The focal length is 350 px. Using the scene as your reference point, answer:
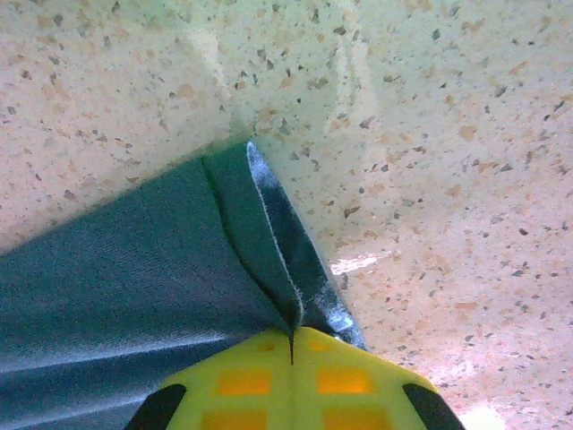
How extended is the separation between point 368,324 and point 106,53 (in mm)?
113

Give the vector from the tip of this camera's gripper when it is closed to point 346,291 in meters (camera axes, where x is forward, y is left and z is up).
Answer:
(0.023, -0.018, 0.010)

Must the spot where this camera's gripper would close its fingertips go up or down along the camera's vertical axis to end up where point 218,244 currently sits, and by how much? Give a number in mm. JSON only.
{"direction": "up", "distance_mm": 27}

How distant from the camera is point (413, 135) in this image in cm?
9.6

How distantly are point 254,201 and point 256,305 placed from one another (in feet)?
0.109

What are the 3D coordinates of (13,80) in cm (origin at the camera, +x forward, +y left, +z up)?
(8.8, 7.0, 3.5)

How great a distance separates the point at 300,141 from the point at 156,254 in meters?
0.053

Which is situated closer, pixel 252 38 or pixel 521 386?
pixel 252 38

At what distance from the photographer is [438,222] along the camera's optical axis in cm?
10.7

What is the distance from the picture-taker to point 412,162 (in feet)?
0.325

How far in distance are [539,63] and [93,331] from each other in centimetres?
15.2

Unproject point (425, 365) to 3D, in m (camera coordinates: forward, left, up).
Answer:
(0.131, -0.052, -0.055)

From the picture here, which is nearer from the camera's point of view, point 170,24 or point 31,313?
point 170,24

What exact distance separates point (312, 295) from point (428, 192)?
4.7cm

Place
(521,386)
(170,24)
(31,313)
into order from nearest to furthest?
(170,24) → (31,313) → (521,386)

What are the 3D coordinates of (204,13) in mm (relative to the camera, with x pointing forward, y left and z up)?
(83, 20, 49)

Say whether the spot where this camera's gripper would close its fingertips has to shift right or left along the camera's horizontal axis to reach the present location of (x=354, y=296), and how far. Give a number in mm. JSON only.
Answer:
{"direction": "right", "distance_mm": 21}

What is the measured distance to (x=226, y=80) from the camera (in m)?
0.090

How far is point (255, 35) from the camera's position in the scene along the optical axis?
0.086 meters

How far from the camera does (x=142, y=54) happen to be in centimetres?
8.7

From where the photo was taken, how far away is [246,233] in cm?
10.0

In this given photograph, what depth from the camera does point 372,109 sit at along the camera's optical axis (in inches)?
3.67

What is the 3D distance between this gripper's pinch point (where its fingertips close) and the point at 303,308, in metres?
0.017

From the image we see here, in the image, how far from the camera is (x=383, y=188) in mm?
102

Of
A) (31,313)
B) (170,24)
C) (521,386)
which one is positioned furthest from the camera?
(521,386)
